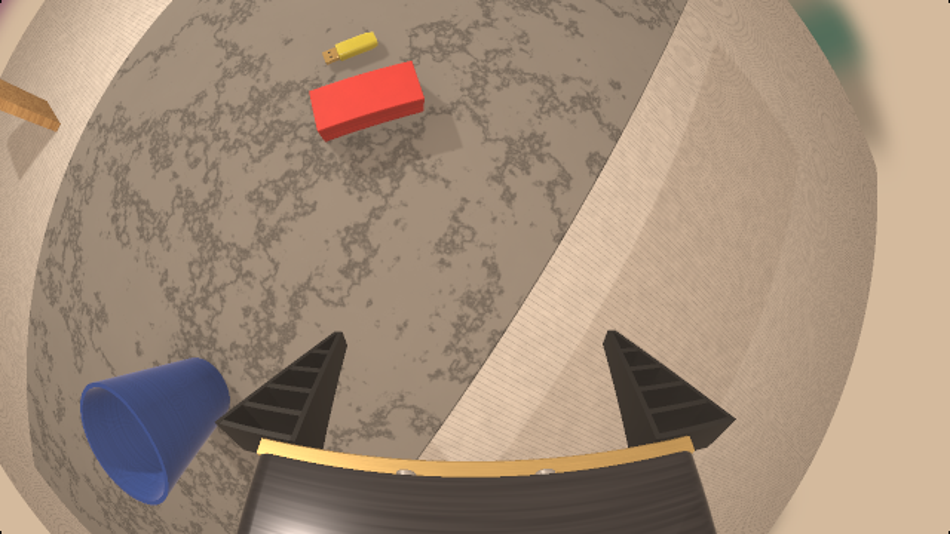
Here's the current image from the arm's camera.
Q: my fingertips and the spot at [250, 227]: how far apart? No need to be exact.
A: Estimated at 0.21 m.
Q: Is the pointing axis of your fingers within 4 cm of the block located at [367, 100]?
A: No
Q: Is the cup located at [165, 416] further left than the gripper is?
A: Yes
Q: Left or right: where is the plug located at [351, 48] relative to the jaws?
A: left
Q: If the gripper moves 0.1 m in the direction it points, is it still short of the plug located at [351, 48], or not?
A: Yes
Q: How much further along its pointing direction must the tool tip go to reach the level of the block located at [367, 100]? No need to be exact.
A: Estimated 0.16 m.
